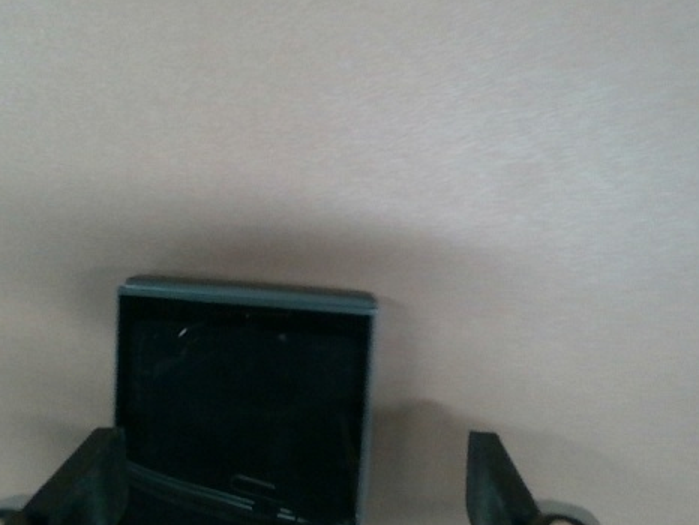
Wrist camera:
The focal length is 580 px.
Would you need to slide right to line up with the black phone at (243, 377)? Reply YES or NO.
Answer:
NO
